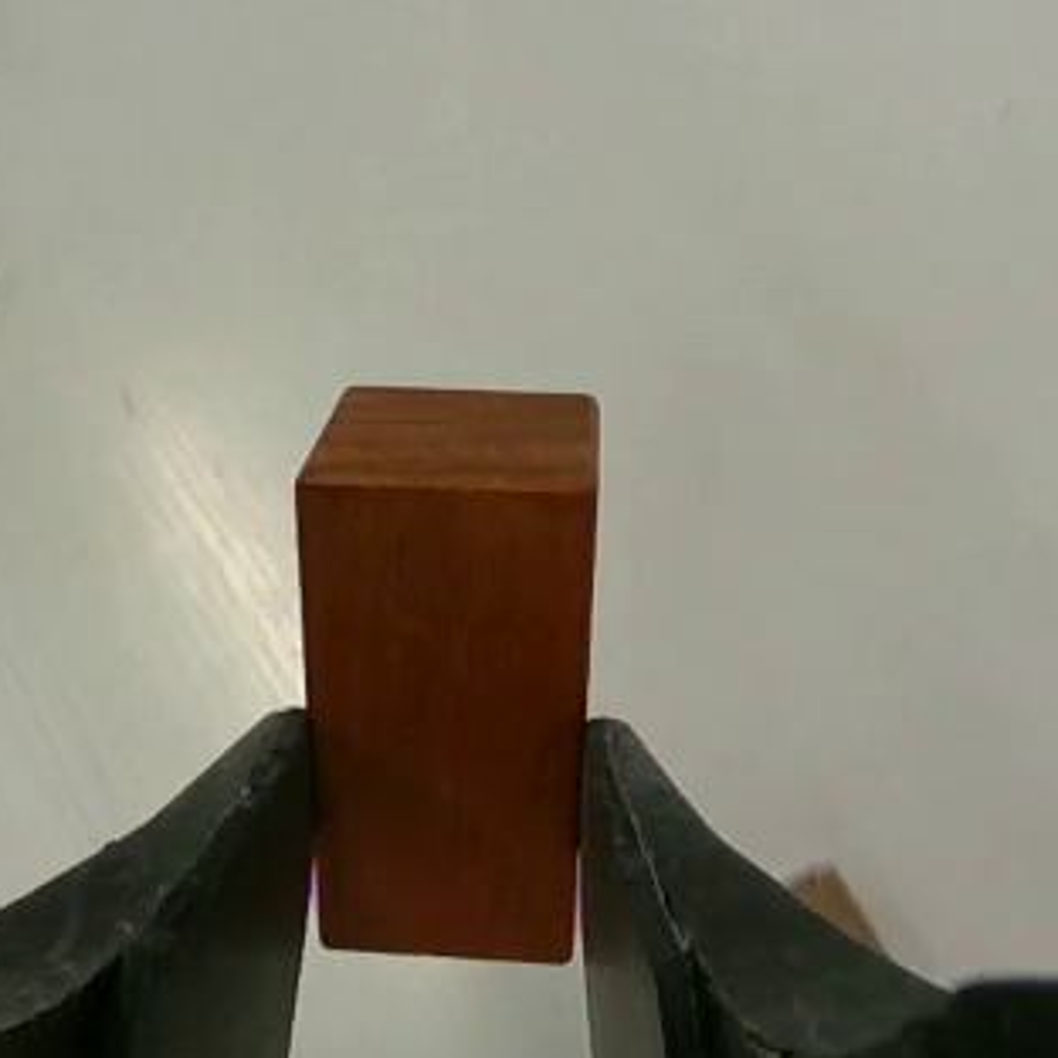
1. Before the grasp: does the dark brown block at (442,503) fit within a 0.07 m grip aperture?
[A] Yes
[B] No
A
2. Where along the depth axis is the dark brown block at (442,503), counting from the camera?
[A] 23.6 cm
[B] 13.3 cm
B
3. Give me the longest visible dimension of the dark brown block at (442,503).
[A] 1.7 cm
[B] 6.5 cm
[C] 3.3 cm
B
